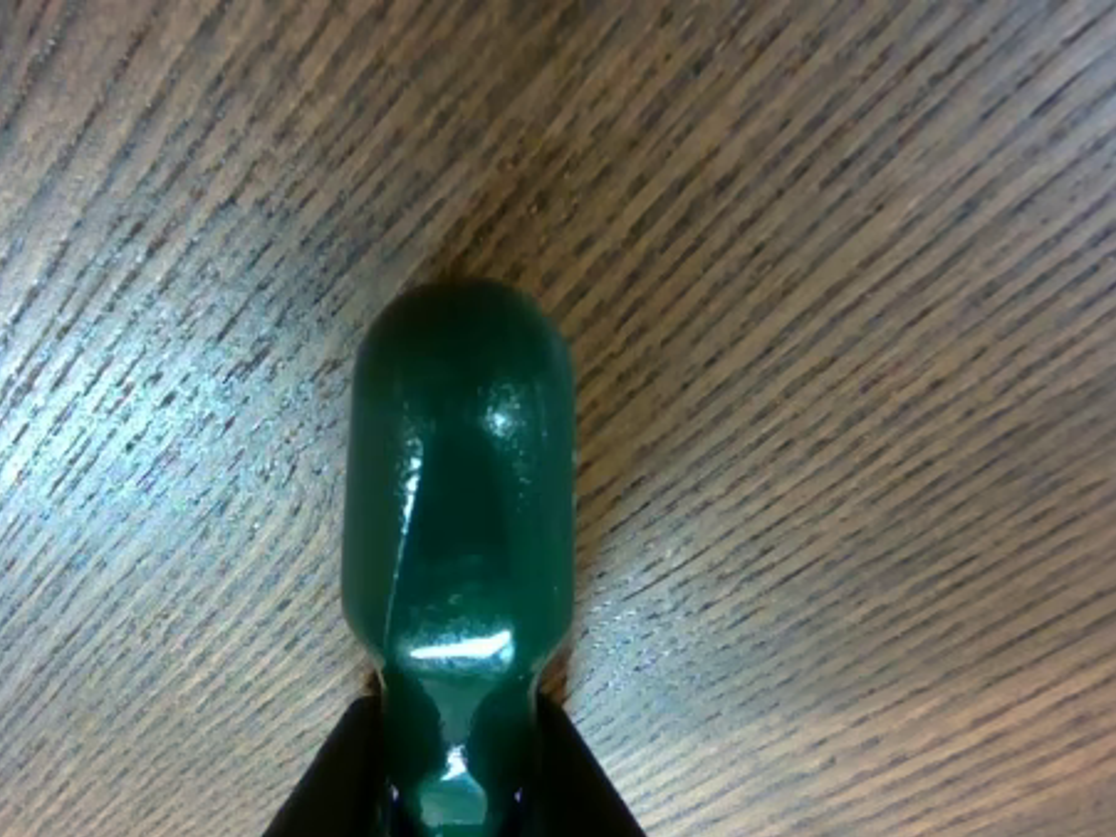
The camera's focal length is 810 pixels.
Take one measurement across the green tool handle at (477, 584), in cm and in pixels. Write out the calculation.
Actual span ≈ 1.9 cm
Edges: (342, 584), (572, 584)
Span in the image = 572 - 342 = 230 px
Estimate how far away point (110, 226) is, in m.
0.068
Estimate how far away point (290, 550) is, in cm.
8.6
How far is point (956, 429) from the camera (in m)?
0.073
